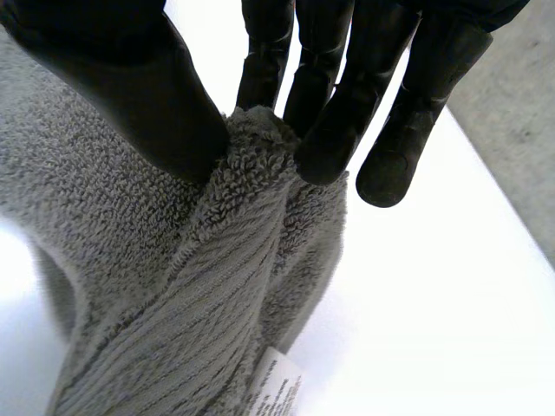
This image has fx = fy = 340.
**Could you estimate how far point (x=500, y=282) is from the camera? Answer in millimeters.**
Roughly 444 millimeters.

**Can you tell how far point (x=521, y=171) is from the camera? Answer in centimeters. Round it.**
Depth: 56 centimeters.

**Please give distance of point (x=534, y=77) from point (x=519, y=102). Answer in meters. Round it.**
About 0.04 meters apart.

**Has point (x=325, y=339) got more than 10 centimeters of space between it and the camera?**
Yes.

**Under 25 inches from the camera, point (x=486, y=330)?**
Yes.

